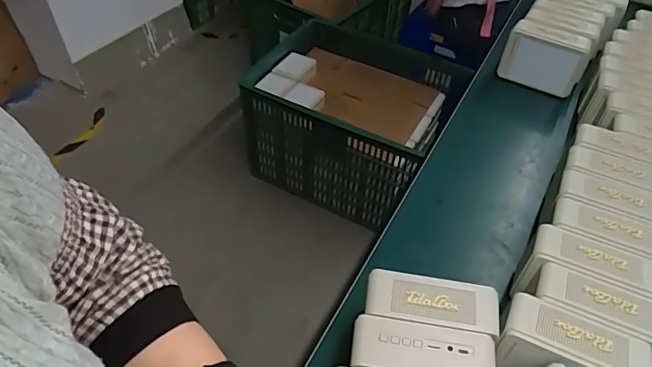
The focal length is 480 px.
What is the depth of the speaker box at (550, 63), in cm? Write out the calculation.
Endpoints: (505, 45), (584, 71)
Physical size ≈ 15.8 cm
Size in the image = sqrt((584 - 505)^2 + (71 - 45)^2) = 83 px
Depth = focal length * physical size / size in the image = 480 * 15.8 / 83 = 91.4 cm
